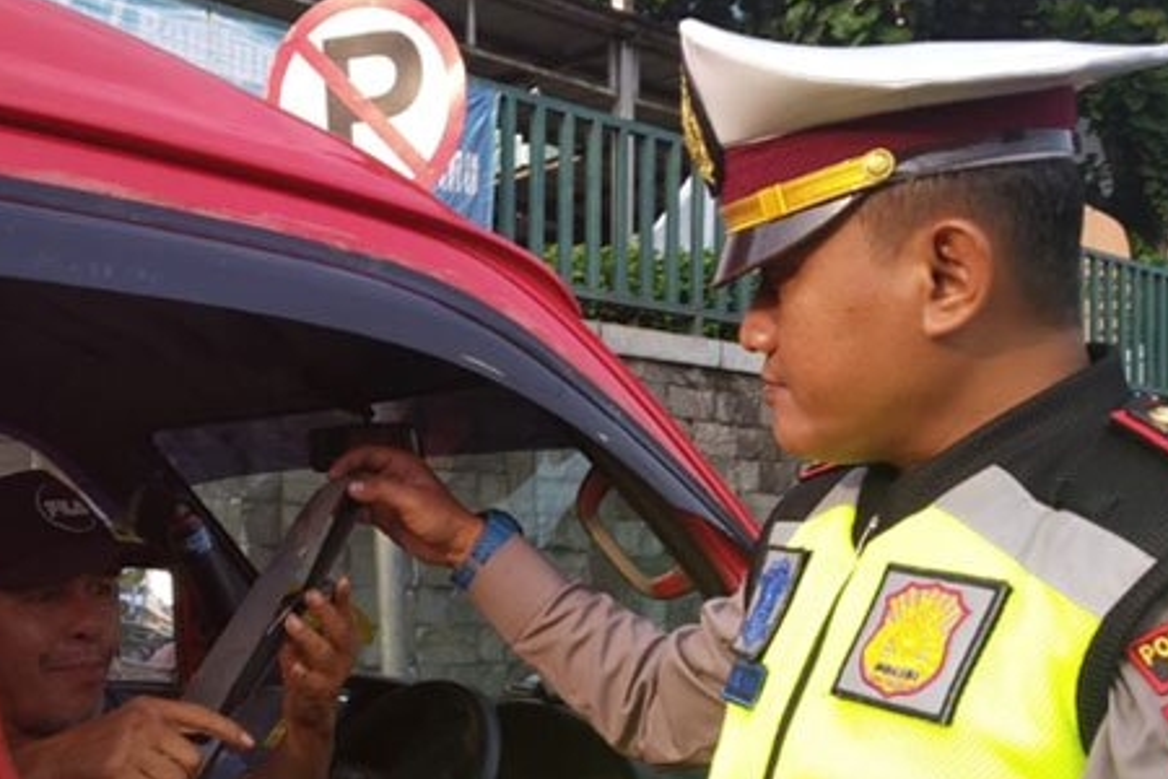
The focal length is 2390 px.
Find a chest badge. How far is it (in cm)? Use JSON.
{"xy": [920, 642], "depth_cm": 145.9}
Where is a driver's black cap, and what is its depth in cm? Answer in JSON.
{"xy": [40, 533], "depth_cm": 206.0}
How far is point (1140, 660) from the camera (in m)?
1.37
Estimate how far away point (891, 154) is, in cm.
152.1
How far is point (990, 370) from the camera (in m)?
1.52
